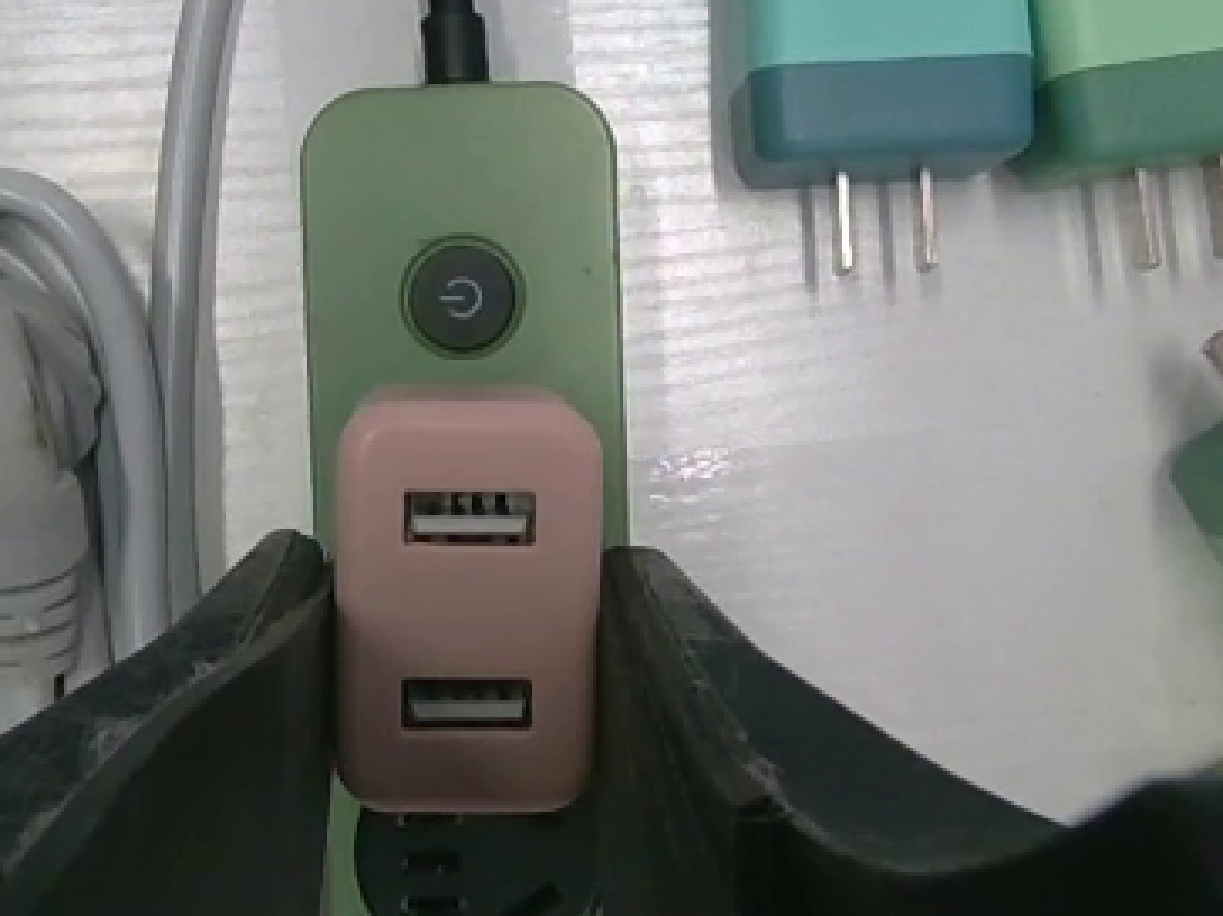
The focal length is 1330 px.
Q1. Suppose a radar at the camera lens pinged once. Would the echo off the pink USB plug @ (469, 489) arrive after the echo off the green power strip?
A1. no

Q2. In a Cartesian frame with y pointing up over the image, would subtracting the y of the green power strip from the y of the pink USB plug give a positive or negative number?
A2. negative

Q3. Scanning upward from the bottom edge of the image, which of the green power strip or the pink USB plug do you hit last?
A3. the green power strip

